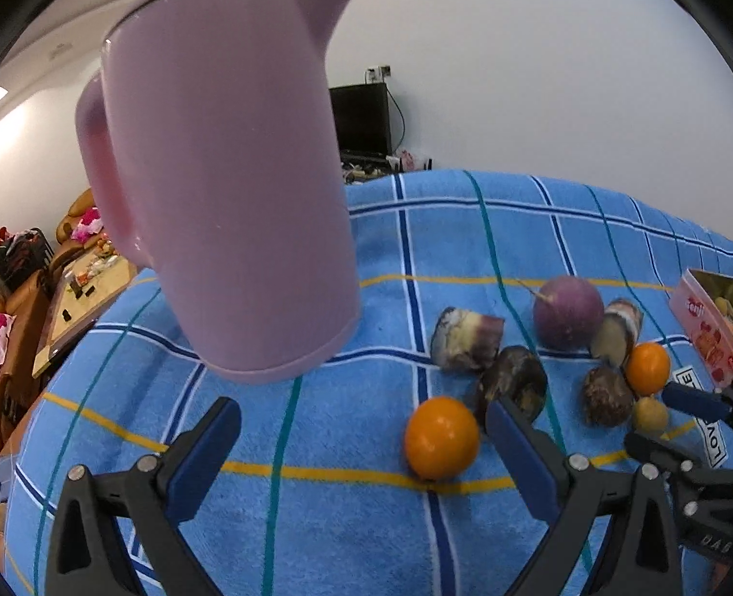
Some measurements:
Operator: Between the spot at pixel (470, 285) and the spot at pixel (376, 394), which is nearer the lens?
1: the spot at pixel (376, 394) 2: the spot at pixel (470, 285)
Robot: 1
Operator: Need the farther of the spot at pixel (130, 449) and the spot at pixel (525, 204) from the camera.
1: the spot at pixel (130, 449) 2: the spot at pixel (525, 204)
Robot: 2
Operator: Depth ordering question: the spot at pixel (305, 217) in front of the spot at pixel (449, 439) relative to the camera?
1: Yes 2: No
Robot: 2
